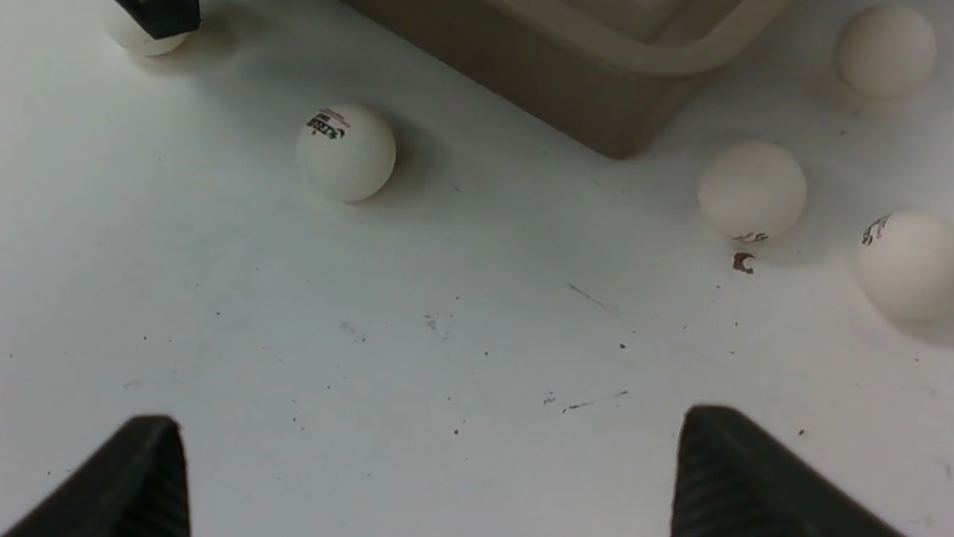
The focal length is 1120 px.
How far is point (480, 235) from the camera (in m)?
0.45
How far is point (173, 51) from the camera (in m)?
0.51
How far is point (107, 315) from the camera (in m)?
0.43
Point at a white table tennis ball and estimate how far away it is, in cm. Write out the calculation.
Pixel: (750, 184)
Endpoints: (698, 192), (806, 192)
Apparent size = 806 - 698 = 108 px
Real size ≈ 3.9 cm
Distance from the camera = focal length · real size / apparent size = 1120 · 3.9 / 108 = 40.4 cm
